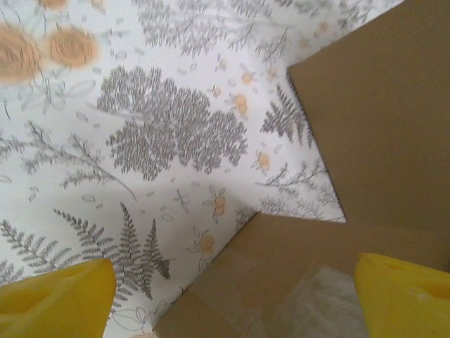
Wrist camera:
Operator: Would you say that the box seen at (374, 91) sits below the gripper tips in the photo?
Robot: no
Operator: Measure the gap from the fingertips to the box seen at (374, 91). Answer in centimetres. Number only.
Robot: 19.5
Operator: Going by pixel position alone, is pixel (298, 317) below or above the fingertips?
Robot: below
